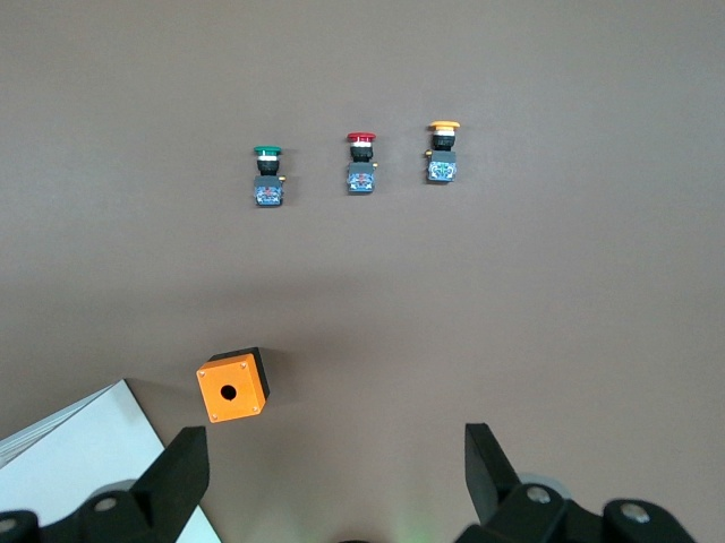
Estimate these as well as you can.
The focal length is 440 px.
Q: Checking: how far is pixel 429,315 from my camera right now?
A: 63.7 cm
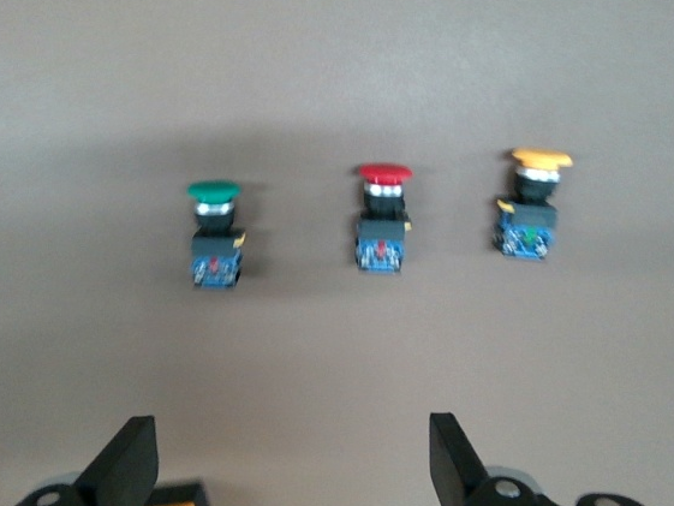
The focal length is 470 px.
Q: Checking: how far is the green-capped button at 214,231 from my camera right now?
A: 34.7 cm
